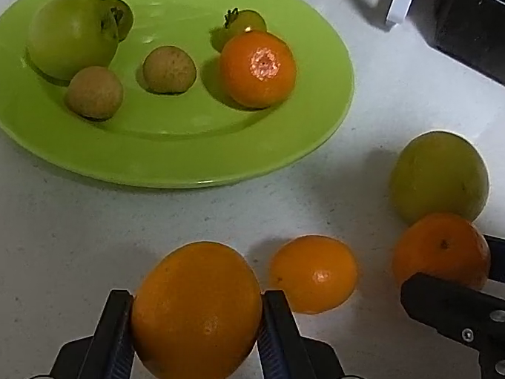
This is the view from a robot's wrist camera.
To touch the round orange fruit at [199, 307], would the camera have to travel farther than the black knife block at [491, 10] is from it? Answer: No.
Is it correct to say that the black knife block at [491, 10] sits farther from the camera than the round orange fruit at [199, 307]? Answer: Yes.
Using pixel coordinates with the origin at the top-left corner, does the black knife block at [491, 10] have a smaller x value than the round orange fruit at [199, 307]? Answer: No.
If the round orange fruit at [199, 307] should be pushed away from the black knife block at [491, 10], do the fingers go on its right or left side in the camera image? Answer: Right.
